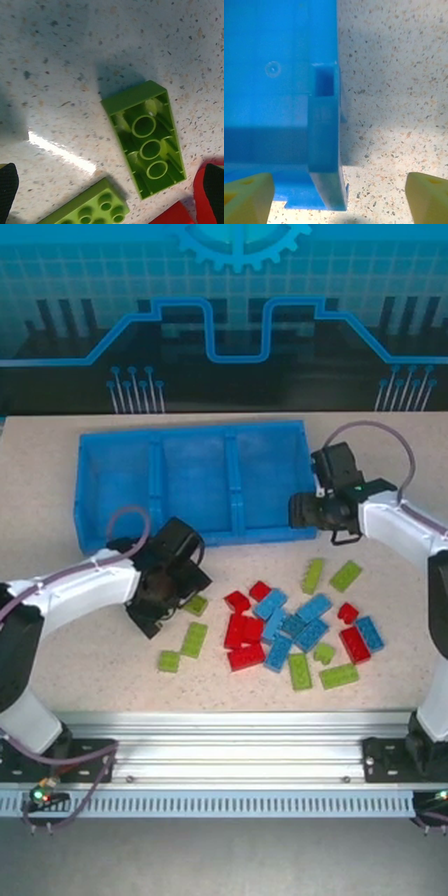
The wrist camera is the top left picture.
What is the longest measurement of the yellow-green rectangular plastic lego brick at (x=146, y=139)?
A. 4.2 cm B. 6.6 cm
B
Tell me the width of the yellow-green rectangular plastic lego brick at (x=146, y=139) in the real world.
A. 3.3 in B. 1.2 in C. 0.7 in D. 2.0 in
B
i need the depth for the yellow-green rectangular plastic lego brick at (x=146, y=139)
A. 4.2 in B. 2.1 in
A
